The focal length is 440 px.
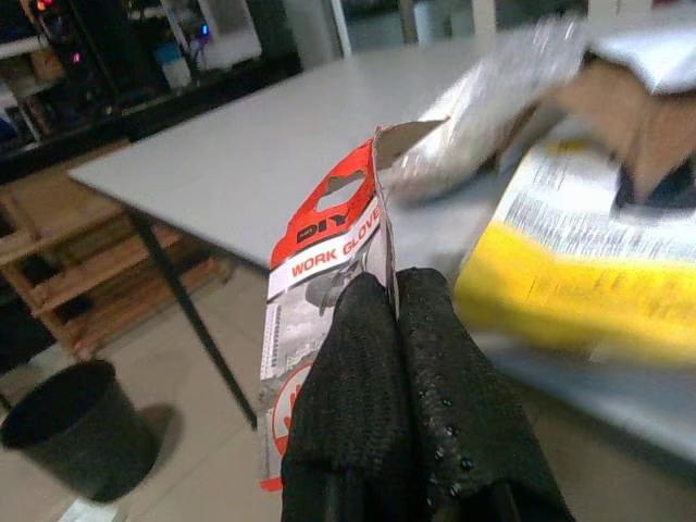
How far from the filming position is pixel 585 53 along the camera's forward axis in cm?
22.9

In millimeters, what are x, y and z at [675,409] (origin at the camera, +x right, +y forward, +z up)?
(101, 136, -46)

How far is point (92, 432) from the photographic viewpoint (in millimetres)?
920

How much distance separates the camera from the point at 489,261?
0.503ft

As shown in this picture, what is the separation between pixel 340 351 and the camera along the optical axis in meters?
0.068

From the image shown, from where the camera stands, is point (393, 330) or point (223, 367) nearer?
point (393, 330)

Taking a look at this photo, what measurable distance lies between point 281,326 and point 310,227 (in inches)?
1.41

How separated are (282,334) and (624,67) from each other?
212mm

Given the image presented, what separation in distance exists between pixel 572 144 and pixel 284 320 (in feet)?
0.619

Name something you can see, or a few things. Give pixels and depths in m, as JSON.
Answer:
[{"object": "yellow booklet", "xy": [587, 262], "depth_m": 0.150}, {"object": "red-and-white glove packaging card", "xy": [323, 285], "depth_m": 0.135}]

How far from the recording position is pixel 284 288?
0.146 meters

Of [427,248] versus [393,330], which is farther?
[427,248]

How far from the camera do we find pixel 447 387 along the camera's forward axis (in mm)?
60

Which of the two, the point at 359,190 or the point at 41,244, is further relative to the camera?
the point at 41,244

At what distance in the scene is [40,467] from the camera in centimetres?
90.9

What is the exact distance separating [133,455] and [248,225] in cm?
92.8

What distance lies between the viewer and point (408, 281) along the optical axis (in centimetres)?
8.8

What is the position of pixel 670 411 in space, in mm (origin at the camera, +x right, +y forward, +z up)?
(99, 135, -46)
